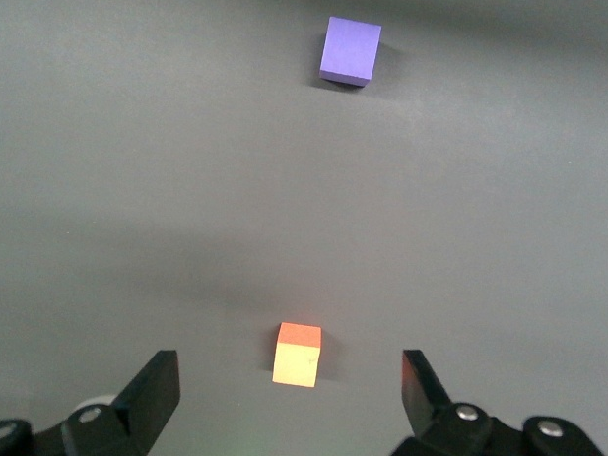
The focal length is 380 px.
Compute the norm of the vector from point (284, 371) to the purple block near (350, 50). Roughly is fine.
17 inches
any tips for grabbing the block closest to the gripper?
center it between the fingers, close gently on opposite sides
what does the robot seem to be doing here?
It seems to be lining up its open gripper to pick up a block.
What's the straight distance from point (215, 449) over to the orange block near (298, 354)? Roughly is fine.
10 inches
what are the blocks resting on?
a plain grey surface
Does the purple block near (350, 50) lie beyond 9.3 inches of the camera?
yes
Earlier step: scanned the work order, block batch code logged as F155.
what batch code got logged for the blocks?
F155
